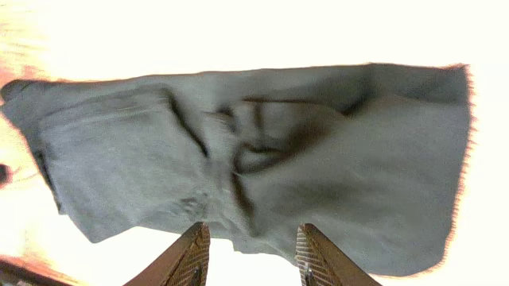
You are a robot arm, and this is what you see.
[request] Say how far the tool tip is from the plain black soft fabric garment @ column 260, row 151.
[reply] 5.8 in.
